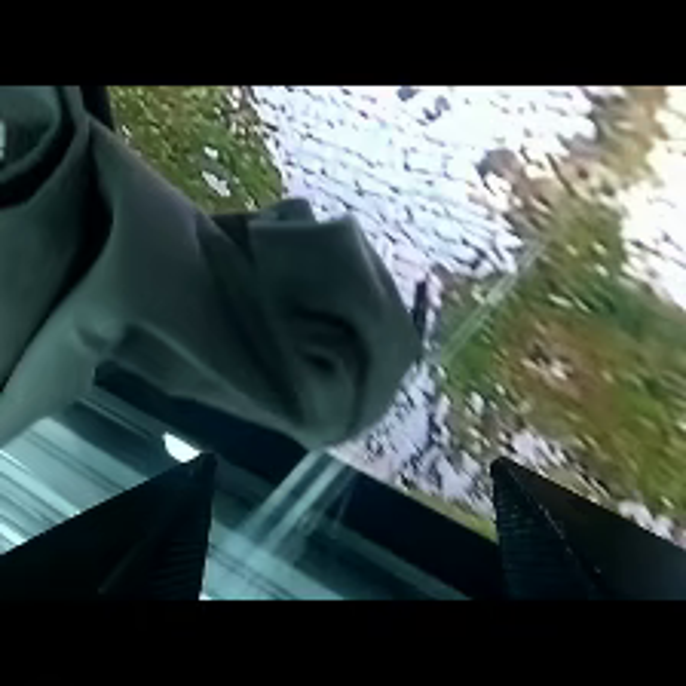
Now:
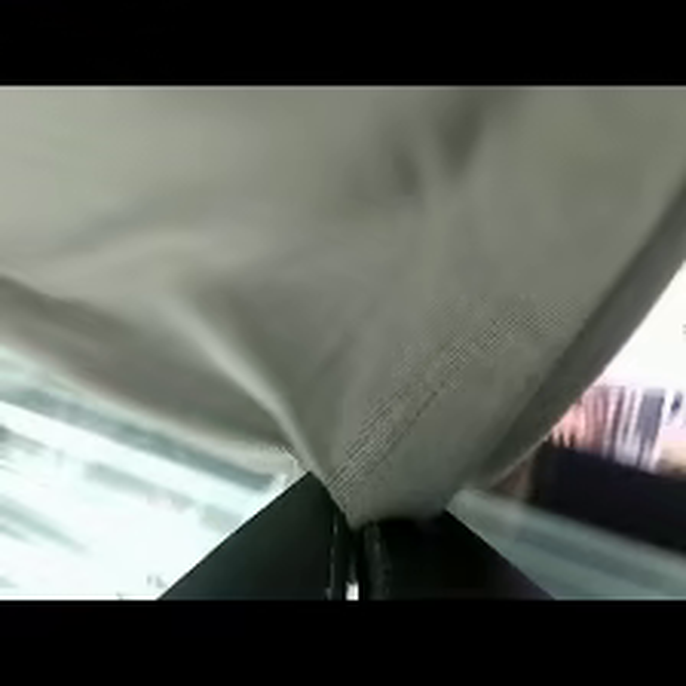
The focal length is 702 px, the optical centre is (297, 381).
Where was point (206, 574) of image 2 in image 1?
on the gripper
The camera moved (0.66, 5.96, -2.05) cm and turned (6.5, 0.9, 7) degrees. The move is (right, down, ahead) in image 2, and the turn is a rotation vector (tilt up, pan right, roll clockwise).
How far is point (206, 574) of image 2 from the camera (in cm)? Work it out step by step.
Match in image 1: it moves with the camera, so can't triangulate
Depth ≈ 10.9 cm
